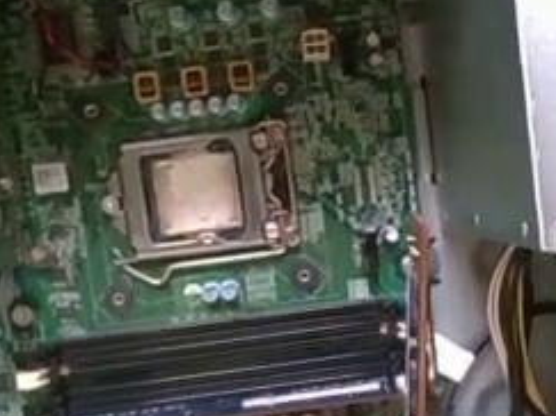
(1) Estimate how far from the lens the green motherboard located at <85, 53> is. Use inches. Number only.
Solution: 13.8
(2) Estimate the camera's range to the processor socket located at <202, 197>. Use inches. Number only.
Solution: 14.0
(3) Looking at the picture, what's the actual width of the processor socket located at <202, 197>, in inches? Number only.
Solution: 1.9
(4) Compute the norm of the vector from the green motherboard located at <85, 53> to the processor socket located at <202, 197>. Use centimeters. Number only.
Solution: 7.2
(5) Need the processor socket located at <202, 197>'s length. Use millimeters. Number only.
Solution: 68
